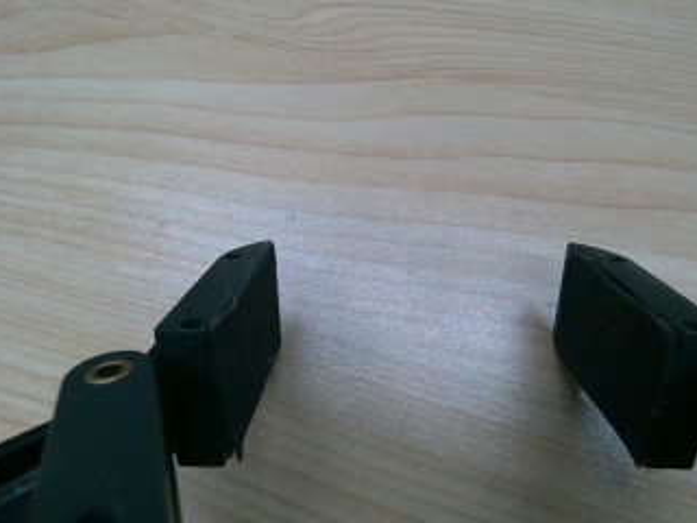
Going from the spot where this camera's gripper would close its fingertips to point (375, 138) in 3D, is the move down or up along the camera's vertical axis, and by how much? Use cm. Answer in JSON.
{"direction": "up", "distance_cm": 4.3}

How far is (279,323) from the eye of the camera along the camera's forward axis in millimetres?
106

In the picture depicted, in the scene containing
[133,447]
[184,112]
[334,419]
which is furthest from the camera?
[184,112]

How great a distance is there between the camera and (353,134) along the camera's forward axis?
0.442ft

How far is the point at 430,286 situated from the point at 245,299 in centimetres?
5.0

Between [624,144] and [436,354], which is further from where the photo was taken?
[624,144]

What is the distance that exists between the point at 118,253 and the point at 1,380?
36mm

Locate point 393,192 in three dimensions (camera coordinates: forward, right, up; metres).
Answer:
(0.124, 0.012, 0.018)

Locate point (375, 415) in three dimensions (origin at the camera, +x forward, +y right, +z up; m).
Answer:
(0.098, 0.006, -0.032)

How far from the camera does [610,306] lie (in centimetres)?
7.3

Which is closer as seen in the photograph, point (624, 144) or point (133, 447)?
point (133, 447)

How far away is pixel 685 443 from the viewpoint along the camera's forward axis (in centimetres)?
6.4

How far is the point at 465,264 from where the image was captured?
0.11 m

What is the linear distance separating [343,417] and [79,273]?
7.3cm

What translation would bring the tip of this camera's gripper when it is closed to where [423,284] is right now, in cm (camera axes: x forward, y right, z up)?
(0.0, 0.1, 0.3)

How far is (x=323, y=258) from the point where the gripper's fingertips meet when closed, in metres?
0.03

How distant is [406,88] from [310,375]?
0.09 metres

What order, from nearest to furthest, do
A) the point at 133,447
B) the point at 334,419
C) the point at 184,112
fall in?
1. the point at 133,447
2. the point at 334,419
3. the point at 184,112

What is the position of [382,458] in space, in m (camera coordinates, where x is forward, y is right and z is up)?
(0.094, 0.007, -0.039)

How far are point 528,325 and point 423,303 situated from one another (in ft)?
0.08

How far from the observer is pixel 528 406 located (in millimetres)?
96

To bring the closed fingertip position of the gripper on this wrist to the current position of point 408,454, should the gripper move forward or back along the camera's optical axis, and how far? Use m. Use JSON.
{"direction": "back", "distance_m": 0.018}

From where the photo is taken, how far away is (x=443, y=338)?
0.343 feet

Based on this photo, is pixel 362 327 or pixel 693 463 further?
pixel 362 327

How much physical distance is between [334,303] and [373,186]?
3.5cm

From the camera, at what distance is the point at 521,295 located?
0.355ft

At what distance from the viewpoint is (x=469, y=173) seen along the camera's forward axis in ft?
0.41
